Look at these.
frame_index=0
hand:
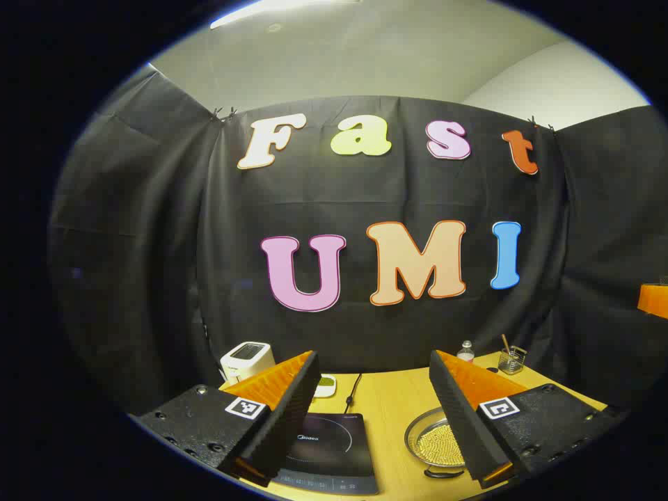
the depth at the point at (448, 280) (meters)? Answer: 0.660 m.
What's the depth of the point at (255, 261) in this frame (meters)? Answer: 0.780 m.
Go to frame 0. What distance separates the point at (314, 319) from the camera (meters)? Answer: 0.737 m.
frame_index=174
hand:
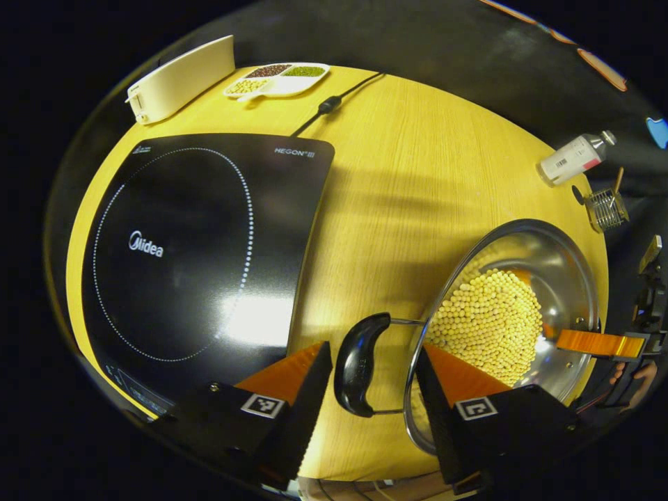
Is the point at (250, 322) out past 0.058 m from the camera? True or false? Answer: True.
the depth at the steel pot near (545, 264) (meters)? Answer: 0.154 m.
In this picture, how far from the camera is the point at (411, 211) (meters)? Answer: 0.203 m.
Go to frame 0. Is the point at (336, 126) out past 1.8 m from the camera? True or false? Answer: False.
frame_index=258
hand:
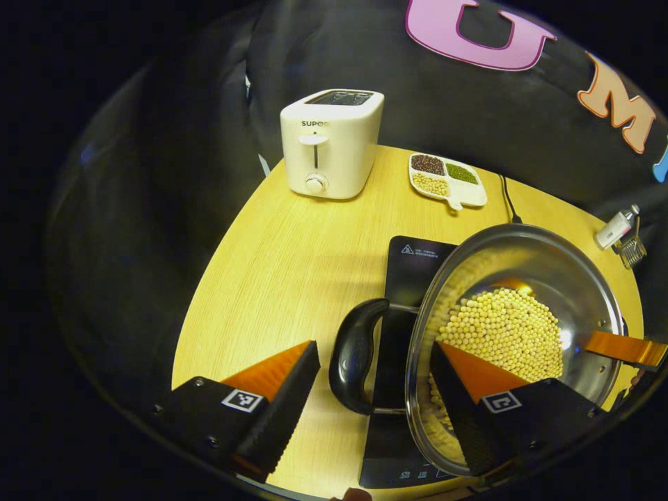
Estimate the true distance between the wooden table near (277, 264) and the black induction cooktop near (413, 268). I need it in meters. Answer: 0.171 m.
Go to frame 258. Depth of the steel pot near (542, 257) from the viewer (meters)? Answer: 0.161 m.
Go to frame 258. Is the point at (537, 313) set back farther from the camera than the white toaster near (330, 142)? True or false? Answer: False.
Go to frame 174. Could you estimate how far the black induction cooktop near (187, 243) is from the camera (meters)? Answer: 0.139 m.
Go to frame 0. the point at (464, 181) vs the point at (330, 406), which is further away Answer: The point at (464, 181).
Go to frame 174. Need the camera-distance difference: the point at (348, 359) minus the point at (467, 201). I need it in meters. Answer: -0.107 m.
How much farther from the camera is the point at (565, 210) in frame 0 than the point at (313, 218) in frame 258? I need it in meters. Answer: 0.191 m.
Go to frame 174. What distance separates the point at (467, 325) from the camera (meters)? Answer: 0.167 m.
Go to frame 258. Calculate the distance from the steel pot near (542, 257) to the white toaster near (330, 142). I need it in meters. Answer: 0.299 m.
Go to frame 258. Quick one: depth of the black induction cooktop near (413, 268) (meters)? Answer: 0.220 m.
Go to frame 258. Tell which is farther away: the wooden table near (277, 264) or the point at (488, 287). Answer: The wooden table near (277, 264).
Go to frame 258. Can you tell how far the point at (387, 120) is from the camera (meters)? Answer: 0.408 m.
